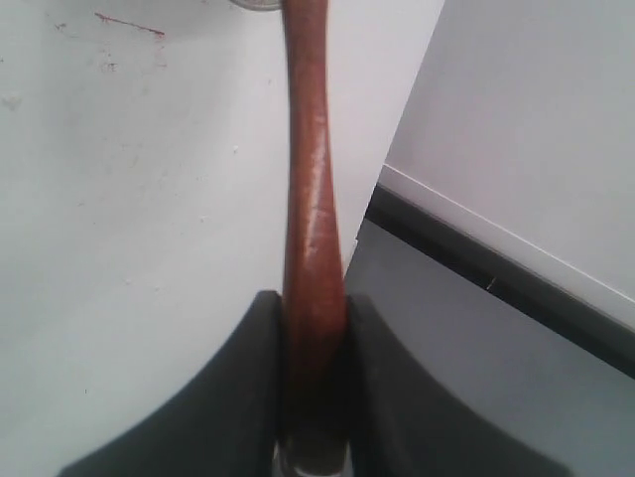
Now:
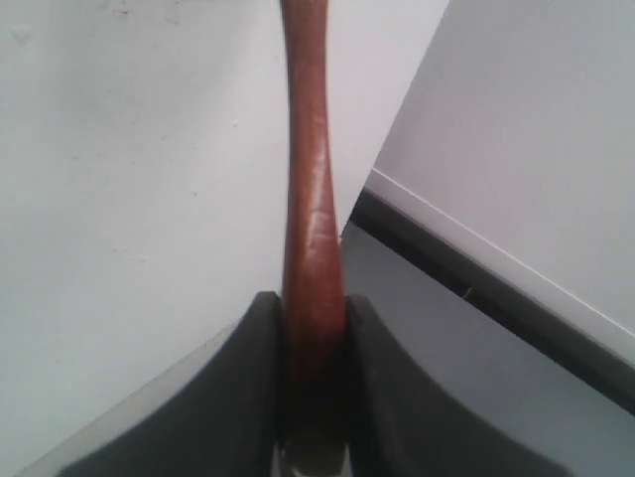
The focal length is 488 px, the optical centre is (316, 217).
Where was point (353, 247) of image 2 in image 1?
[369, 245]
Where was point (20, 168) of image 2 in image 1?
[24, 223]
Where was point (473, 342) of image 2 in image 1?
[499, 333]
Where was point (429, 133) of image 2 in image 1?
[439, 126]
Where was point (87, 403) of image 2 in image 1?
[115, 428]
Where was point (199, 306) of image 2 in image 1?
[217, 324]
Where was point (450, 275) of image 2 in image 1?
[471, 267]
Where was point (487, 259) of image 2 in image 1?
[507, 249]
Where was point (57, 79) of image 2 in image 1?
[51, 137]
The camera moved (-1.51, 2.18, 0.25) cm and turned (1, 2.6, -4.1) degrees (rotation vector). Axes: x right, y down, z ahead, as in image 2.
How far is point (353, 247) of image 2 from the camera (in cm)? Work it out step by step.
Same point in image 1: (369, 245)
Lens distortion: small
Corrected for the turn = (369, 245) rotated by (-1, -2.6, 4.1) degrees = (344, 256)
Shift in x = 344 - 353 = -9 px, too small to triangulate
Depth: about 116.8 cm
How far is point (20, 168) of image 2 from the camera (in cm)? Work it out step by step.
Same point in image 1: (24, 223)
Lens distortion: small
Corrected for the turn = (24, 223) rotated by (-1, -2.6, 4.1) degrees = (-7, 210)
Shift in y = 210 - 168 = 42 px
Pixels from centre = 210 - 217 = -7 px
Depth = (focal length * move down - pixels from centre * move ahead) / shift = (488 * 2.18 - (-7) * 0.25) / 42 = (1063.84 - (-1.75)) / 42 = 1065.59 / 42 = 25.4 cm
